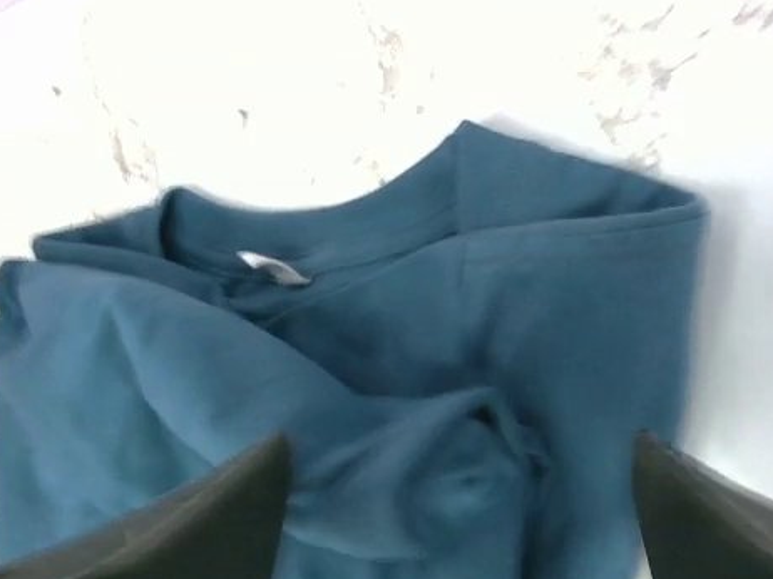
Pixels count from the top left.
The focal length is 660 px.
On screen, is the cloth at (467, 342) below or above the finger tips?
above
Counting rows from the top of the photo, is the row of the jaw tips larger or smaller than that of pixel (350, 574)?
smaller
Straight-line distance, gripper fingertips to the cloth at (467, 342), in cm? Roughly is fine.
4
